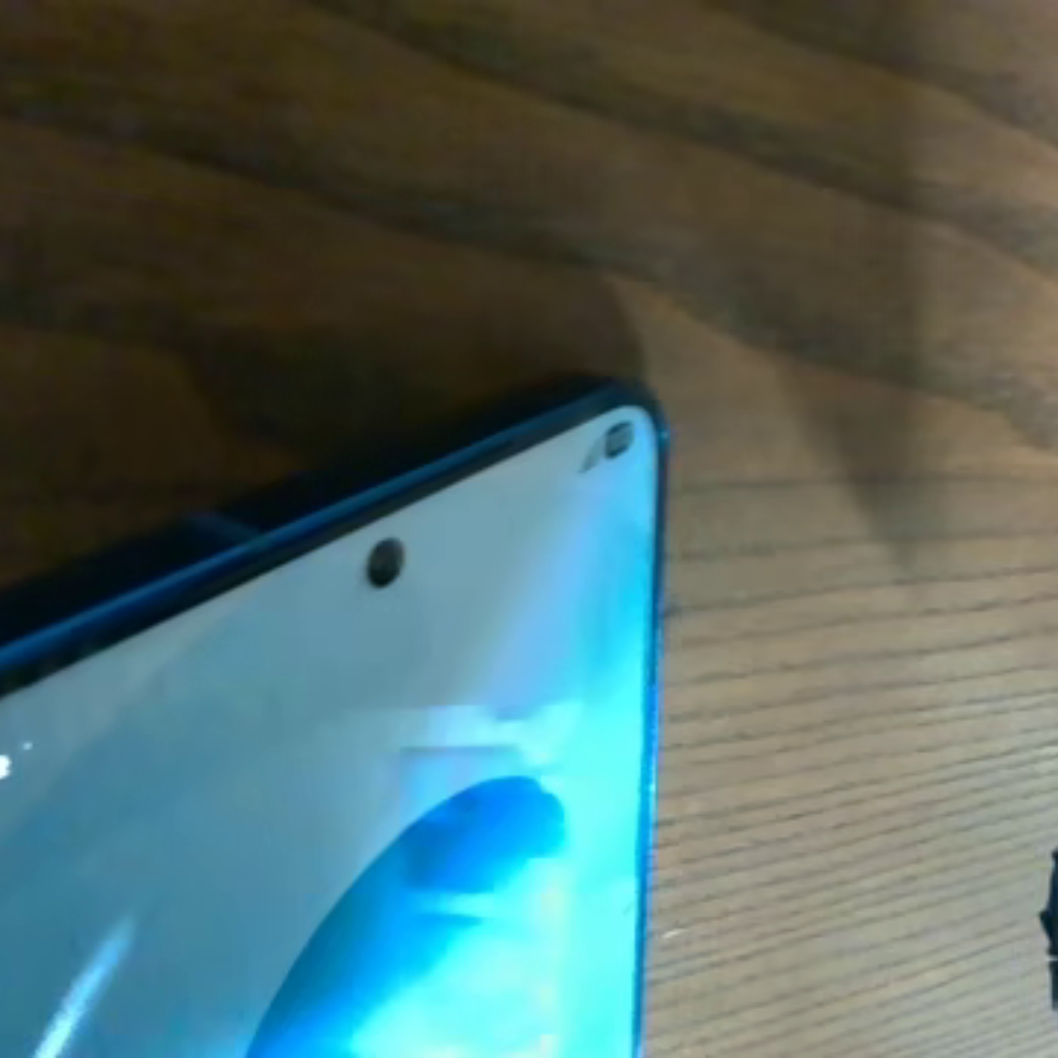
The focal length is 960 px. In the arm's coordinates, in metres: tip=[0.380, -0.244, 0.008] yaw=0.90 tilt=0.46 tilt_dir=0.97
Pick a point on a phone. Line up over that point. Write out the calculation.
Phone: pixel (207, 806)
Spot straight below the gripper: (618, 847)
Error right in the image ≈ -0.036 m
Error up in the image ≈ 0.024 m
Image right, in the arm's axes = (cos(yaw), sin(yaw)) = (cos(0.90), sin(0.90)) = (0.622, 0.783)
Image up, in the arm's axes = (-sin(yaw), cos(yaw)) = (-0.783, 0.622)
Move = error right × image right + error up × image up = -0.036 × (0.622, 0.783) + 0.024 × (-0.783, 0.622) = (-0.041, -0.013) m
New position = tip + move = (0.380, -0.244) + (-0.041, -0.013) = (0.339, -0.257) m
Distance to move = √((-0.041)² + (-0.013)²) = 0.043 m
Lined up before the move (within 0.02 m)? 0.043 ≥ 0.02, so no
